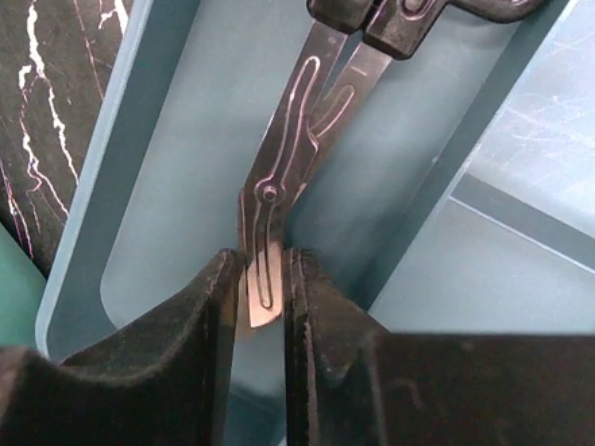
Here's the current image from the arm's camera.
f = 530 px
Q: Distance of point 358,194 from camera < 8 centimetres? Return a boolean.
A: false
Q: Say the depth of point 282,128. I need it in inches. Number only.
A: 5.0
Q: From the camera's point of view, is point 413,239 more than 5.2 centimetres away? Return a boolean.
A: true
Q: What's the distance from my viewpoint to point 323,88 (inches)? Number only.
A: 5.1
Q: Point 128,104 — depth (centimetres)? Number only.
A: 12.2
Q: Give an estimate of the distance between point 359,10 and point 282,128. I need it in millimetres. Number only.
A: 32
